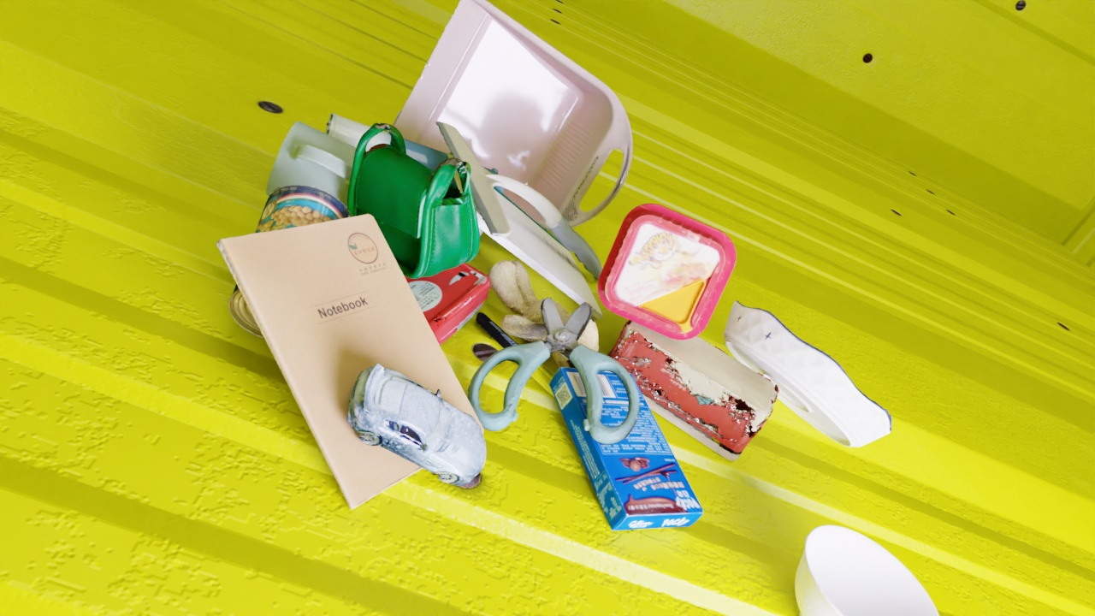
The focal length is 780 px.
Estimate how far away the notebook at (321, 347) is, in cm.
59.4
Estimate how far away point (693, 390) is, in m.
0.762
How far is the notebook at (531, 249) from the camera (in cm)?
88.9
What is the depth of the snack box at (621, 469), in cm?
68.7
